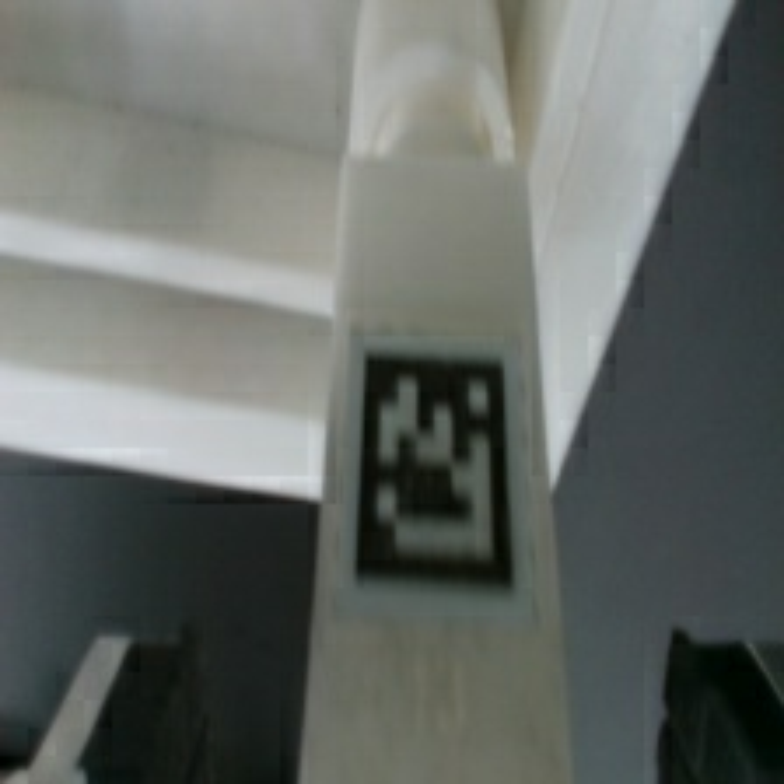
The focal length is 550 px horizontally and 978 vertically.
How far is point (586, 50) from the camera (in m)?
0.10
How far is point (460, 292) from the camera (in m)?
0.09
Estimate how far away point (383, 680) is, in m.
0.07
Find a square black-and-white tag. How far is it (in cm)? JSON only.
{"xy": [435, 470], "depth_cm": 7.7}
